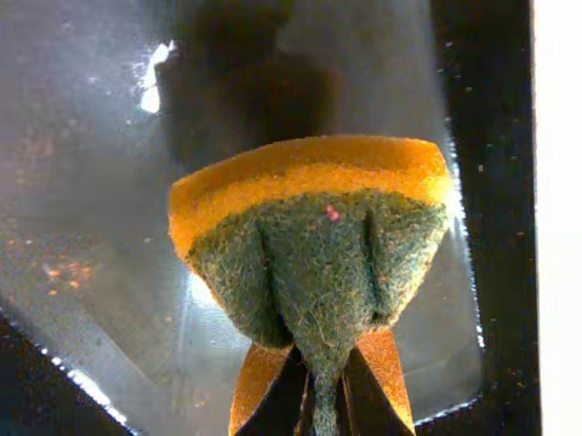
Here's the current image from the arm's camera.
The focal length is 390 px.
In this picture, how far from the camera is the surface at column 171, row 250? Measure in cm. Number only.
14.6
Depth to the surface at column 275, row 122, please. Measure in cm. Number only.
12.6
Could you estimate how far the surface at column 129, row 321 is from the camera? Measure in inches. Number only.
6.3
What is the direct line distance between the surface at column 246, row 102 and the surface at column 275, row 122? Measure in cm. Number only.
1.1
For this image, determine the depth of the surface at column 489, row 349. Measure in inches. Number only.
7.2
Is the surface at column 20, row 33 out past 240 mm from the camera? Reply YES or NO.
NO
